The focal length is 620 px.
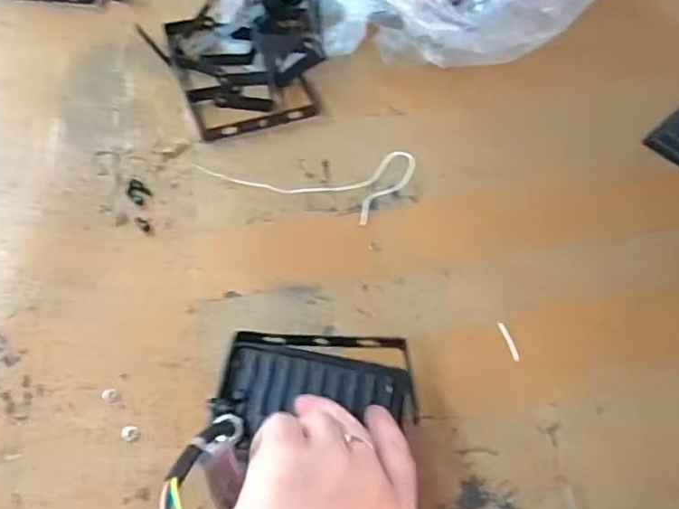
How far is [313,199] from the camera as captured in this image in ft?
1.542

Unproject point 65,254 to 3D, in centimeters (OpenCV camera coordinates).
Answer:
(-19.0, 0.0, 42.1)

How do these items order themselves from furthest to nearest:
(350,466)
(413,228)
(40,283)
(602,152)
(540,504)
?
(602,152) → (413,228) → (40,283) → (540,504) → (350,466)

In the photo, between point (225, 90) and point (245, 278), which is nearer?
point (245, 278)

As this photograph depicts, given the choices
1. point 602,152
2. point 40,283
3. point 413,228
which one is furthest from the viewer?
point 602,152

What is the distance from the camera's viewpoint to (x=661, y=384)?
396 millimetres

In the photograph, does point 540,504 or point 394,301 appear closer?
point 540,504

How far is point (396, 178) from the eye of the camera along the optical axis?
1.571ft

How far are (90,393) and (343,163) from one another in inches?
9.88

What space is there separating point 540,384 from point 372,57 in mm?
339

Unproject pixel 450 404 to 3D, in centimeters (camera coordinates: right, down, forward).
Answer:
(6.7, 9.1, 38.0)

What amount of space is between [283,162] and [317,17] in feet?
0.509

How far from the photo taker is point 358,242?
447 millimetres

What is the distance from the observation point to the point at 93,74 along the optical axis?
533 mm

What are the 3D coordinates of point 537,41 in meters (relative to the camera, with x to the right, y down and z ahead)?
(0.157, -0.170, 0.494)

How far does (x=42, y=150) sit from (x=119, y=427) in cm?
24.3

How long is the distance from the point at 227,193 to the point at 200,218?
0.100 feet

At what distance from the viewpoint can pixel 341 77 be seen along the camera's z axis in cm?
55.8

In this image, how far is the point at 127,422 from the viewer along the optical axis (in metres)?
0.360

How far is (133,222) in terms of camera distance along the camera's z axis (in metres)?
0.442

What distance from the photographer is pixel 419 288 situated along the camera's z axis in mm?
431

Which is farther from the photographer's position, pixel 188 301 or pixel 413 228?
pixel 413 228

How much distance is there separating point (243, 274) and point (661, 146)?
14.14 inches
